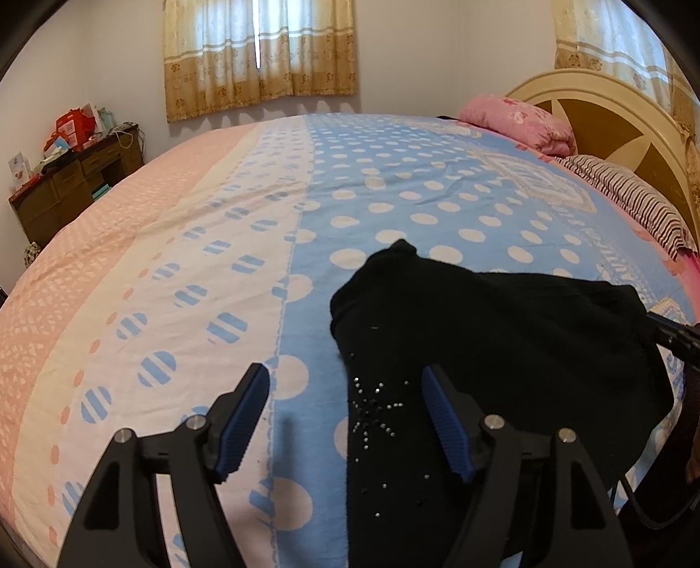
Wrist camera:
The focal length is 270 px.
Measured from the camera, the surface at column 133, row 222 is 0.31 metres away.
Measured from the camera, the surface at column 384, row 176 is 0.40 metres away.
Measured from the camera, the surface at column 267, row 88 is 1.61 metres away.
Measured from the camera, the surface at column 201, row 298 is 0.20 metres away.
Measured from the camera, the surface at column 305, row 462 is 0.12 metres away.
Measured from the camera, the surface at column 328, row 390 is 0.15 metres away.
